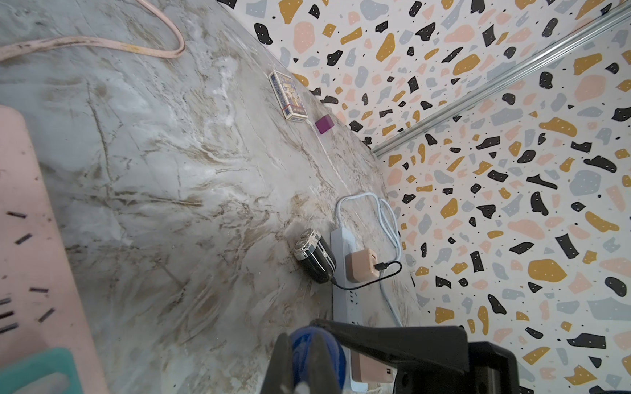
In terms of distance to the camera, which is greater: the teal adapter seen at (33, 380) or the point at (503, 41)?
the point at (503, 41)

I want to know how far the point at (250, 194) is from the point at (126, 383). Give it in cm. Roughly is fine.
approximately 21 cm

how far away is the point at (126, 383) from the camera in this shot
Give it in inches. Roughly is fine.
approximately 6 in

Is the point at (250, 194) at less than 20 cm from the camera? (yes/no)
no

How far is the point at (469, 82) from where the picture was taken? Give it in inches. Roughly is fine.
approximately 30 in

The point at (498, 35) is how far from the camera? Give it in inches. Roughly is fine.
approximately 25 in

